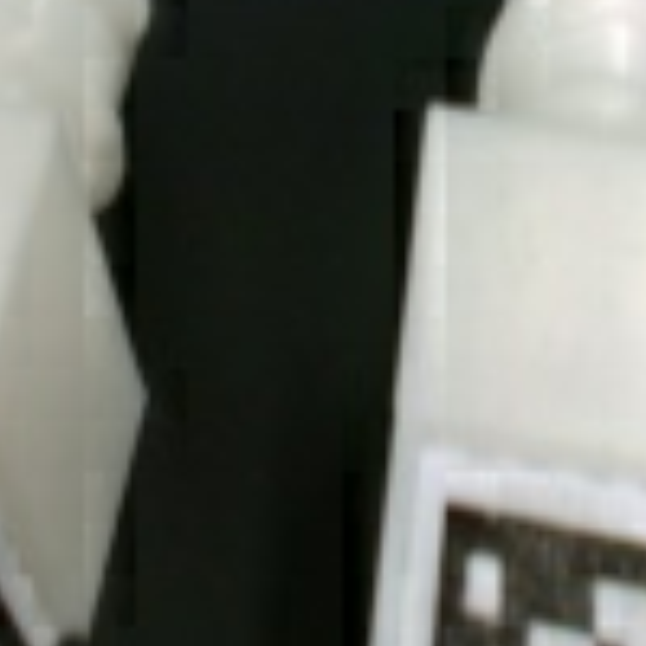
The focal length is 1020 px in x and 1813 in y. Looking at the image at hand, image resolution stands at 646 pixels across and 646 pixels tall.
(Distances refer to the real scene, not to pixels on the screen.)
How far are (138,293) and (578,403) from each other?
65mm

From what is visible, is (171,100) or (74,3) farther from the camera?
(171,100)

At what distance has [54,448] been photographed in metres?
0.102

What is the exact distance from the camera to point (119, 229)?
5.13 inches

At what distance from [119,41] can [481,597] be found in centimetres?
6.4

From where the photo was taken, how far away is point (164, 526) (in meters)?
0.116

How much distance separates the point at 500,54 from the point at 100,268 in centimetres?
4.3

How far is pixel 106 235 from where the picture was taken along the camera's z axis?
13.0cm

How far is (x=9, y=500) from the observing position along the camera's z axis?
3.73 inches

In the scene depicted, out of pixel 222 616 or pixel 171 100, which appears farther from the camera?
pixel 171 100

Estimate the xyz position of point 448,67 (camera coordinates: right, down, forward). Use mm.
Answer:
(16, -19, 132)

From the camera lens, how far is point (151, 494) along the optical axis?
0.117 metres

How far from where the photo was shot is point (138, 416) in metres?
0.121

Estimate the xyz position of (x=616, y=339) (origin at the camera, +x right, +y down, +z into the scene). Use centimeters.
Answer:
(2.3, 0.1, 7.9)

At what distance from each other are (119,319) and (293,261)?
0.84 inches

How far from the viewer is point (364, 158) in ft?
0.422

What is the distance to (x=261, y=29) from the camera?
0.138 metres

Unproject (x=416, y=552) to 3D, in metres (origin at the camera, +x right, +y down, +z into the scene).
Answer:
(0.007, 0.009, 0.075)
